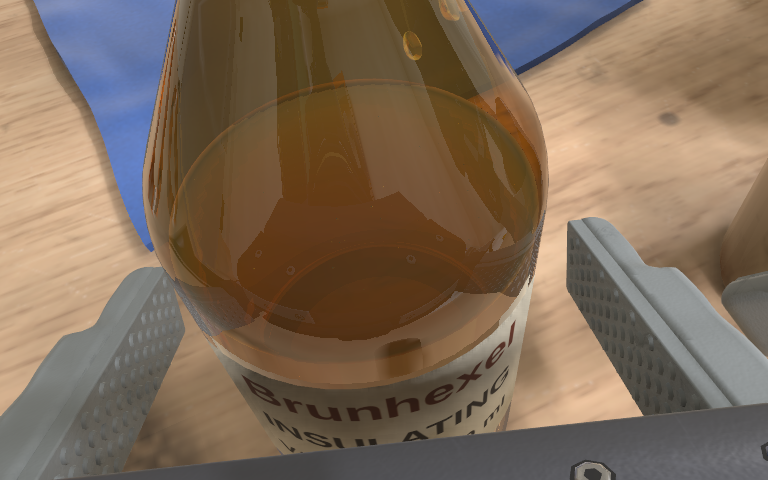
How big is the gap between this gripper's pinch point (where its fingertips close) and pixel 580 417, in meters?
0.08

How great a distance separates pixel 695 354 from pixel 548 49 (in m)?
0.21

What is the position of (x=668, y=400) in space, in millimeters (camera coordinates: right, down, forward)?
(49, 28, 108)

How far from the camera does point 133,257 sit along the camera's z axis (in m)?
0.24

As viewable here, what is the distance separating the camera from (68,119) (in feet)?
0.96

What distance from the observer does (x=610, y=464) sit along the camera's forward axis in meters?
0.07

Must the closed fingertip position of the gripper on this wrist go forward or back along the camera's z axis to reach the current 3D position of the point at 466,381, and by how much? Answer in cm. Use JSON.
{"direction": "back", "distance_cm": 4.9}

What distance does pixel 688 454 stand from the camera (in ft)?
0.23

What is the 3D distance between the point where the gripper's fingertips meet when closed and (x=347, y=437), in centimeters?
5.1

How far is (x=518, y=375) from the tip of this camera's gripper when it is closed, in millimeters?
66

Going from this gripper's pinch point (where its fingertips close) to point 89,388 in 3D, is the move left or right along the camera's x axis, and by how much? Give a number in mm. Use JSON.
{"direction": "left", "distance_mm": 50}

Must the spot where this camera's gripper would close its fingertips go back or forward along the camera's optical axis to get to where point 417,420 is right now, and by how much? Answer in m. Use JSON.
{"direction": "back", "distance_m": 0.046}

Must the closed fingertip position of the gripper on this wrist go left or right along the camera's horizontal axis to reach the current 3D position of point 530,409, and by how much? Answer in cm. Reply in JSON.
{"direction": "right", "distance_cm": 4.8}

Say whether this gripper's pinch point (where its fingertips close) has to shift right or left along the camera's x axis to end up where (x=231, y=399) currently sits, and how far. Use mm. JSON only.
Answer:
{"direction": "left", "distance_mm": 45}

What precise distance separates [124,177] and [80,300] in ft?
0.18

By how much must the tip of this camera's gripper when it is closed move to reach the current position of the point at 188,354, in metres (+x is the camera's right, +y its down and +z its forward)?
(-0.062, 0.029, 0.049)

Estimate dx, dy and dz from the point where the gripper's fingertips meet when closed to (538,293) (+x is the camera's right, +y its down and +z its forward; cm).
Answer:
(5.6, 0.9, 5.1)

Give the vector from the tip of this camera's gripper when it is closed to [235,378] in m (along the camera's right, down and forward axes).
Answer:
(-0.025, 0.017, -0.044)

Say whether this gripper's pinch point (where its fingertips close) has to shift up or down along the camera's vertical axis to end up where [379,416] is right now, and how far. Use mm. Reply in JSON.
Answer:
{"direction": "down", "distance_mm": 22}
